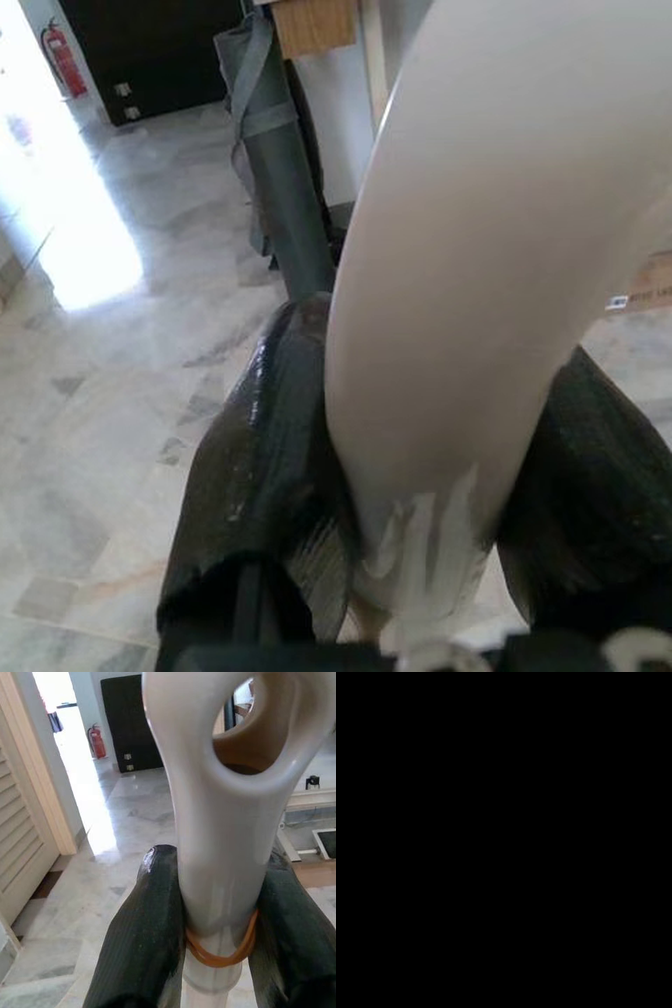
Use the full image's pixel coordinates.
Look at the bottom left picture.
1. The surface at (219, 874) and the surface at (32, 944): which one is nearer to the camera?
surface at (219, 874)
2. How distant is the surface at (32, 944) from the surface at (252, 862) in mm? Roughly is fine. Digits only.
1334
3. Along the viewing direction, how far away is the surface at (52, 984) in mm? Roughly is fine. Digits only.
1020
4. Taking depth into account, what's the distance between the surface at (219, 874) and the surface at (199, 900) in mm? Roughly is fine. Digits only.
10
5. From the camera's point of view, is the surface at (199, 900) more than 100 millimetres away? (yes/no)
no
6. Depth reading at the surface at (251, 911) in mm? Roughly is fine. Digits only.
71
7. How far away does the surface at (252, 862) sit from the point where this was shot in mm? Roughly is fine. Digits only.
59
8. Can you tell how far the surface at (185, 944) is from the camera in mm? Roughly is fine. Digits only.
69
